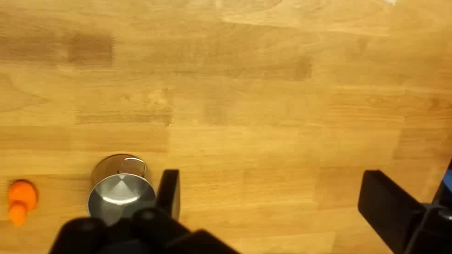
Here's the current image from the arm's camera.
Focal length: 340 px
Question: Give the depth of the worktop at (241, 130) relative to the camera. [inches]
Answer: 21.1 in.

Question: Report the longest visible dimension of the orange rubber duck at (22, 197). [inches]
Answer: 2.5 in.

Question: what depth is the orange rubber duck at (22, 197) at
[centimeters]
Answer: 46.8 cm.

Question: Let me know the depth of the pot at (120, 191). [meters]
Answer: 0.517 m.

